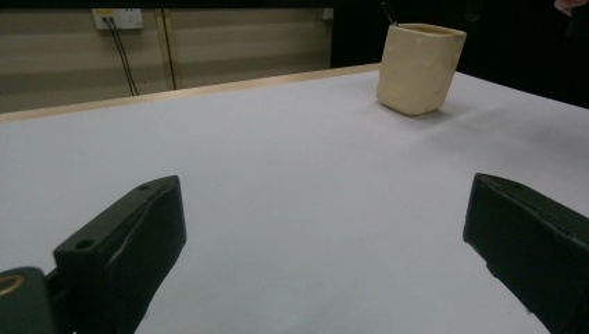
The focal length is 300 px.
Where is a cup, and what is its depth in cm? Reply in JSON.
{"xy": [422, 52], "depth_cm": 37.4}
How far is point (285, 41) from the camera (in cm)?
169.9
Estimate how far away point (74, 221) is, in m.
0.23
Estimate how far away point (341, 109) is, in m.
0.44
